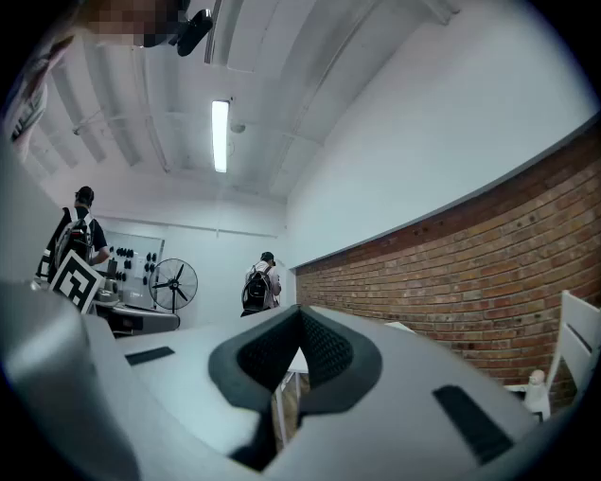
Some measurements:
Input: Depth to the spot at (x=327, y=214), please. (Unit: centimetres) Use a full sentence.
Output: The estimated depth of the spot at (x=327, y=214) from the camera is 172.1 centimetres.
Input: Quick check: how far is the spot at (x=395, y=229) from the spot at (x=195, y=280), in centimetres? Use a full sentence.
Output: The direct distance between the spot at (x=395, y=229) and the spot at (x=195, y=280) works out to 284.4 centimetres.
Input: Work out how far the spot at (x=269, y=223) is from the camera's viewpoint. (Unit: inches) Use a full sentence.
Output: Relative to the camera, the spot at (x=269, y=223) sits at a depth of 124.2 inches.
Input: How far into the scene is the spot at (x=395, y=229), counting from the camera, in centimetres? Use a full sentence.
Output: The spot at (x=395, y=229) lies at roughly 91.3 centimetres from the camera.
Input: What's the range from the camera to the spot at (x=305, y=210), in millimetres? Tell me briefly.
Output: The spot at (x=305, y=210) is at a depth of 2351 millimetres.
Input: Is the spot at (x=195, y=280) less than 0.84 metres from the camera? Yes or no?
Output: no
